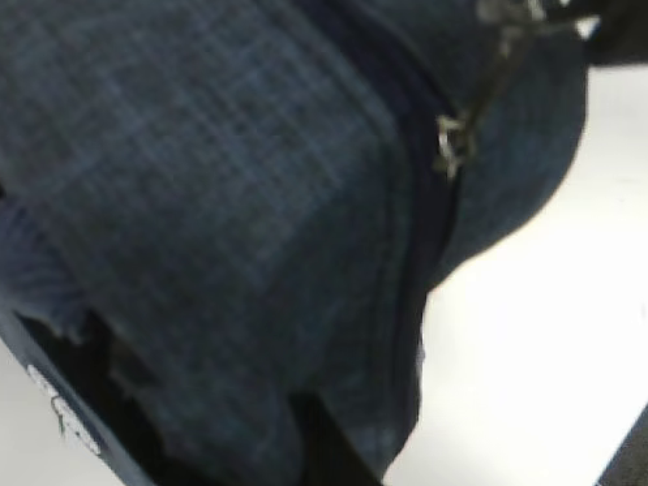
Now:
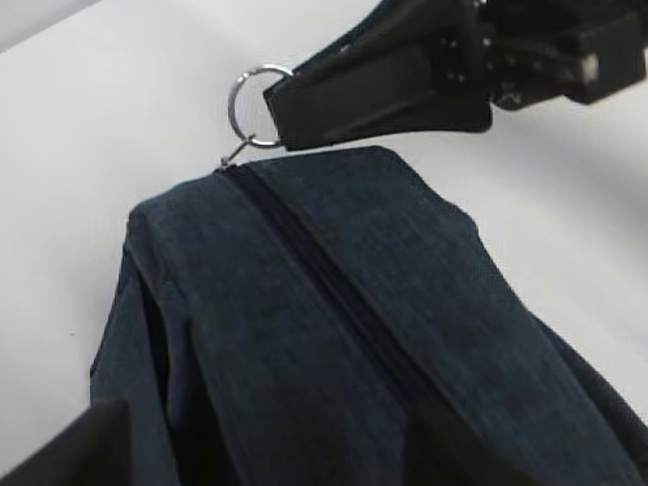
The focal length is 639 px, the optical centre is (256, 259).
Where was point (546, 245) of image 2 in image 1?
out of view
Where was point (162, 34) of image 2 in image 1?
out of view
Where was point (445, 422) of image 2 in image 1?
on the gripper
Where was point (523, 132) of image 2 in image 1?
out of view
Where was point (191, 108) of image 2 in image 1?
out of view
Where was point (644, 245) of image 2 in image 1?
out of view
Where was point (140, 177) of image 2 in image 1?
out of view
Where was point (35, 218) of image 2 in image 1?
out of view
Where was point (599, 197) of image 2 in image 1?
out of view
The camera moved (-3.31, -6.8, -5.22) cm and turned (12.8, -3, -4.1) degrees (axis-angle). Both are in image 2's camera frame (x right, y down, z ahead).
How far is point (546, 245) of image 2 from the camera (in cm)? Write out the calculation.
Match in image 1: out of view, so can't triangulate
Depth ≈ 40.5 cm
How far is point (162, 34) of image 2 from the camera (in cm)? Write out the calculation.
Match in image 1: out of view, so can't triangulate
Depth ≈ 53.2 cm
